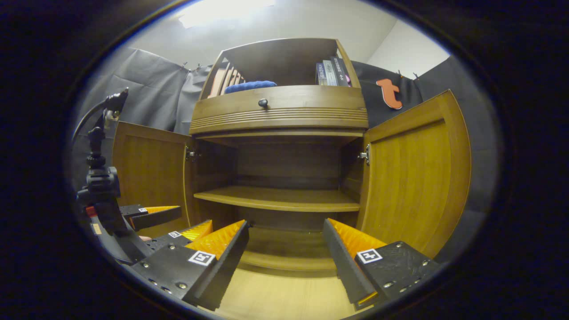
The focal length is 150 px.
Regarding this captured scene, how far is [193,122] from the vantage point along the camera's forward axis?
0.400m

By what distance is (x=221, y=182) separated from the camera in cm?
61.1

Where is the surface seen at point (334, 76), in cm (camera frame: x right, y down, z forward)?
(19.8, -39.9, 45.3)

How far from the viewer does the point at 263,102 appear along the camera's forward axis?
352 millimetres

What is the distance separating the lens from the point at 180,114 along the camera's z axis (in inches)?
27.69

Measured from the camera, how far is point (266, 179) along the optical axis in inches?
29.26

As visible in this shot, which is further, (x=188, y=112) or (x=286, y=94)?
(x=188, y=112)

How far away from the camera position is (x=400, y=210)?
0.162 m

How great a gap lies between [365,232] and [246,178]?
0.643m

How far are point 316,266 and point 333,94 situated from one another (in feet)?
2.074

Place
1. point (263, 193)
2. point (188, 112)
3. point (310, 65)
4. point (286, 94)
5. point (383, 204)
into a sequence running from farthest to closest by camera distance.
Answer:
1. point (188, 112)
2. point (310, 65)
3. point (263, 193)
4. point (286, 94)
5. point (383, 204)

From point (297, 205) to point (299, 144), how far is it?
16.25 inches

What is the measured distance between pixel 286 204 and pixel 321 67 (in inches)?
25.41

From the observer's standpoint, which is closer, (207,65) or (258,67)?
(258,67)

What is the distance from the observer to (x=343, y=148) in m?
0.582

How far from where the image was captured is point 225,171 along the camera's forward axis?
0.646 m

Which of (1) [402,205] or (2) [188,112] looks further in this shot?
(2) [188,112]

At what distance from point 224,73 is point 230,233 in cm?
82.4

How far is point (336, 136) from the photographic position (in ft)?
1.152

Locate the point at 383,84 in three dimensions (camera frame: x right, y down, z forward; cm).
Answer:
(70.0, -64.2, 68.9)

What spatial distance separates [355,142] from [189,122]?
93.0 centimetres

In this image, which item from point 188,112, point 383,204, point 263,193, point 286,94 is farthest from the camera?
point 188,112

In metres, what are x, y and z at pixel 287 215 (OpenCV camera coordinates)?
(0.014, 0.325, 0.744)
